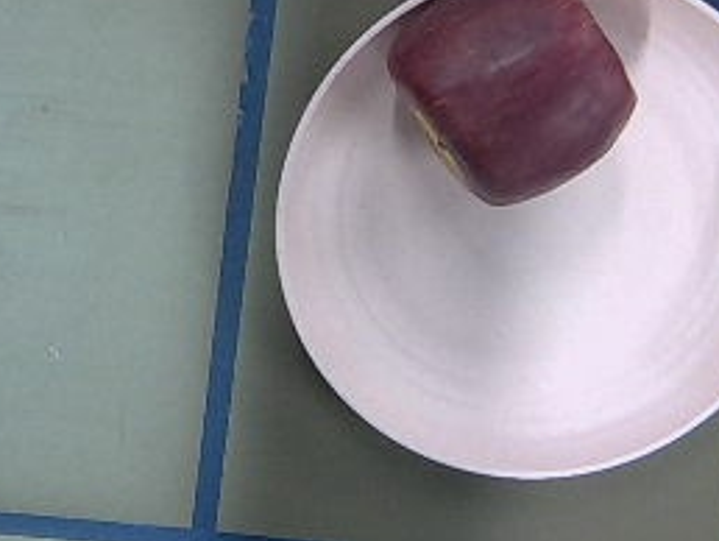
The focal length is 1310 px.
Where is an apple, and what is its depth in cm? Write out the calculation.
Position in the image: (505, 65)
Endpoints: (426, 135), (597, 28)
Size in the image = √((597 - 426)² + (135 - 28)²) = 202 px
Real size ≈ 6.4 cm
Depth = focal length × real size / size in the image = 1310 × 6.4 / 202 = 41.5 cm
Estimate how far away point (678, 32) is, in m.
0.467
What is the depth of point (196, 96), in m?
0.494
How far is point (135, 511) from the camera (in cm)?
53.0
